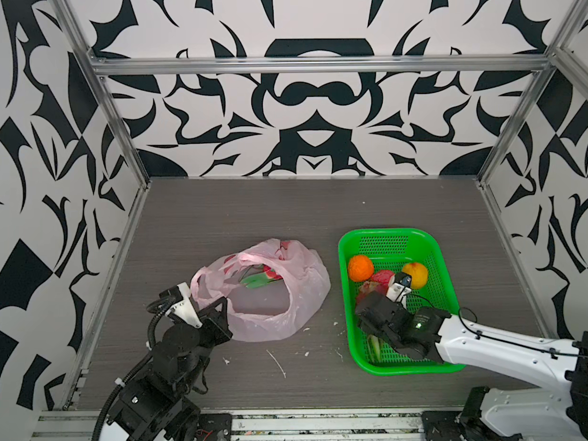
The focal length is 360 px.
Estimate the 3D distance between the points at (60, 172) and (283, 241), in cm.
56.6
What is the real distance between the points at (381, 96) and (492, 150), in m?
0.446
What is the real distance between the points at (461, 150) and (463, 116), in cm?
13.0
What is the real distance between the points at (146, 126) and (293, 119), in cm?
46.3
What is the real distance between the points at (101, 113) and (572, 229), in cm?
130.6
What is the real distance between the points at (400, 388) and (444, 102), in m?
0.800
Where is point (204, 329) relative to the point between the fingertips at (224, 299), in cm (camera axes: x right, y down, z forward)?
-1.5, 3.2, -10.4
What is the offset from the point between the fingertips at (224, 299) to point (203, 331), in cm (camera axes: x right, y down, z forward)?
-1.6, 3.5, -10.8
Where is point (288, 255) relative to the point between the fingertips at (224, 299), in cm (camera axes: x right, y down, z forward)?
13.4, -8.4, 9.3
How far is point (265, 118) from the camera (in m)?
1.118
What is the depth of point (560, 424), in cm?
49.9
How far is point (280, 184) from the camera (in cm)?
126.2
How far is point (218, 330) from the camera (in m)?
0.674
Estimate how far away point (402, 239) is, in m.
0.996
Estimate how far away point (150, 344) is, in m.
0.556
